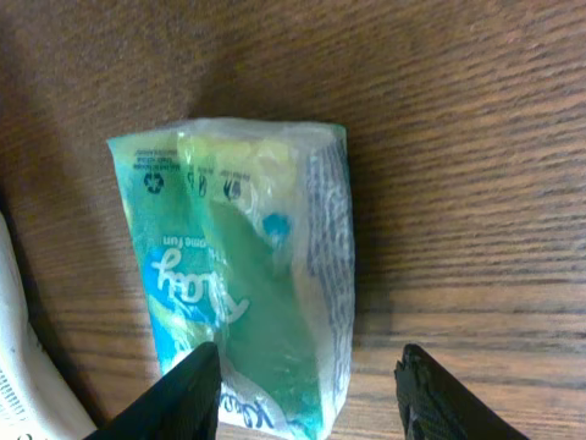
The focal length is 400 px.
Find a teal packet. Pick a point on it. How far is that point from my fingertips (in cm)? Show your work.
Where the fingertips would meet: pixel (306, 364), depth: about 9.5 cm
Teal packet: pixel (233, 183), depth: about 7.7 cm
Ahead = object depth - fingertip depth = 7.7 - 9.5 = -1.8 cm
Right of the fingertips: about -1.4 cm
Down from the fingertips: about -4.2 cm
Total distance = sqrt(ahead^2 + right^2 + down^2) = sqrt((-1.8)^2 + (-1.4)^2 + (-4.2)^2) = 4.8 cm
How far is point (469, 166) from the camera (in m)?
0.086
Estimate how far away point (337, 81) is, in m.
0.092
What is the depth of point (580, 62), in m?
0.073
